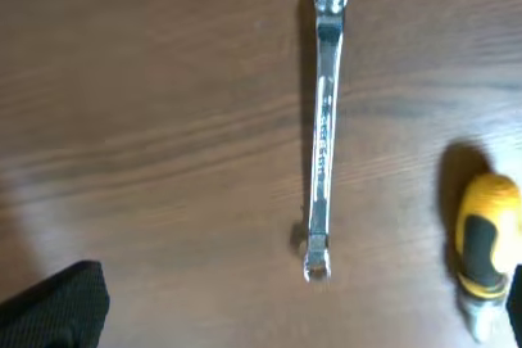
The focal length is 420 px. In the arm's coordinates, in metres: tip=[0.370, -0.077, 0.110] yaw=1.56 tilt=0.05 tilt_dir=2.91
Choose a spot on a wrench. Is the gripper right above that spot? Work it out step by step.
Wrench: pixel (322, 114)
Going straight down, the gripper lands at: (305, 113)
Gap right in the picture: about 0.008 m
Gap up in the picture: about 0.000 m
Picture right, in the arm's axes = (cos(yaw), sin(yaw)) = (cos(1.56), sin(1.56)) = (0.011, 1.000)
Picture up, in the arm's axes = (-sin(yaw), cos(yaw)) = (-1.000, 0.011)
Move = gap right * picture right + gap up * picture up = 0.008 * (0.011, 1.000) + 0.000 * (-1.000, 0.011) = (0.000, 0.008) m
Goal = tip + move = (0.370, -0.077) + (0.000, 0.008) = (0.370, -0.069) m
Length of the move = sqrt(0.000^2 + 0.008^2) = 0.008 m
Lined up (within 0.02 m)? 0.008 < 0.02, so yes
